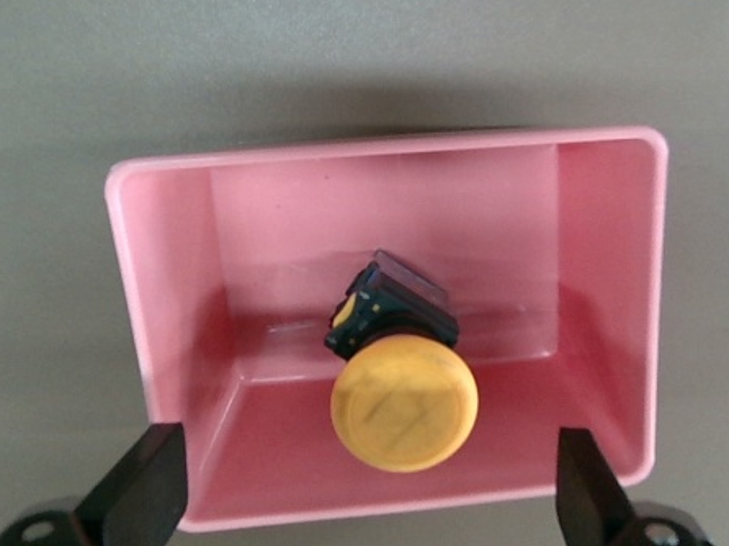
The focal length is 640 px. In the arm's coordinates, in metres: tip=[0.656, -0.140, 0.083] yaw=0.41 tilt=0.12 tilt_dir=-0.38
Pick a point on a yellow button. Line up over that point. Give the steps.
Yellow button: at (402, 409)
Spot straight below the gripper: (377, 441)
Gap right in the picture: about 0.007 m
Gap up in the picture: about 0.009 m
Picture right, in the arm's axes = (cos(yaw), sin(yaw)) = (cos(0.41), sin(0.41)) = (0.917, 0.399)
Picture up, in the arm's axes = (-sin(yaw), cos(yaw)) = (-0.399, 0.917)
Move = gap right * picture right + gap up * picture up = 0.007 * (0.917, 0.399) + 0.009 * (-0.399, 0.917) = (0.003, 0.011) m
Goal = tip + move = (0.656, -0.140) + (0.003, 0.011) = (0.659, -0.129) m
Length of the move = sqrt(0.003^2 + 0.011^2) = 0.011 m
Lined up already (within 0.02 m)? 0.011 < 0.02, so yes
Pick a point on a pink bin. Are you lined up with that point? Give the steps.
Pink bin: at (612, 277)
Spot straight below the gripper: (377, 441)
Gap right in the picture: about 0.076 m
Gap up in the picture: about 0.030 m
Picture right, in the arm's axes = (cos(yaw), sin(yaw)) = (cos(0.41), sin(0.41)) = (0.917, 0.399)
Picture up, in the arm's axes = (-sin(yaw), cos(yaw)) = (-0.399, 0.917)
Move = gap right * picture right + gap up * picture up = 0.076 * (0.917, 0.399) + 0.030 * (-0.399, 0.917) = (0.058, 0.058) m
Goal = tip + move = (0.656, -0.140) + (0.058, 0.058) = (0.714, -0.082) m
Length of the move = sqrt(0.058^2 + 0.058^2) = 0.082 m
Lined up (within 0.02 m)? 0.082 >= 0.02, so no
